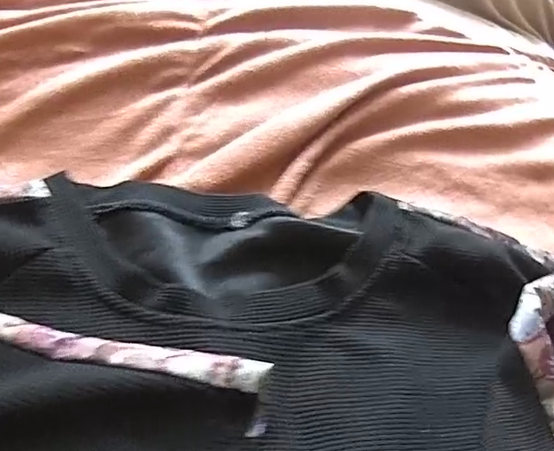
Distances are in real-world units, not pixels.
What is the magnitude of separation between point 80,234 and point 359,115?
0.216 meters

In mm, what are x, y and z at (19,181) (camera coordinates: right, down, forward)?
(-150, -35, 289)

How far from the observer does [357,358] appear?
23.8cm

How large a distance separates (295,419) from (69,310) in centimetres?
11.1

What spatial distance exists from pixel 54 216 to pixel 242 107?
159mm

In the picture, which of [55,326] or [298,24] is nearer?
[55,326]

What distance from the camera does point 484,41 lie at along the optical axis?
62.4 cm

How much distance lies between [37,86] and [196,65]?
115mm

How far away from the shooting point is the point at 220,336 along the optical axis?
228 millimetres

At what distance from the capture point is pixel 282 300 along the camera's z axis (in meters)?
0.250

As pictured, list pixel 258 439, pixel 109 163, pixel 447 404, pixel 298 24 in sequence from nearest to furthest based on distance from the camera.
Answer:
pixel 258 439, pixel 447 404, pixel 109 163, pixel 298 24

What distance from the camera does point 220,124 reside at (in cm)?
35.3

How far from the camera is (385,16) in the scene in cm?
53.6

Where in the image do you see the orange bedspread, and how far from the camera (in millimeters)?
(131, 72), 360 millimeters

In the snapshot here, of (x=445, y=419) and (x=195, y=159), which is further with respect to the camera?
(x=195, y=159)

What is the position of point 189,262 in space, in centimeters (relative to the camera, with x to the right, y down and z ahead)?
(-4.3, 1.8, 26.2)

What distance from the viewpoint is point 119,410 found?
0.188 m

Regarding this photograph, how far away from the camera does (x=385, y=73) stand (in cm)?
42.2
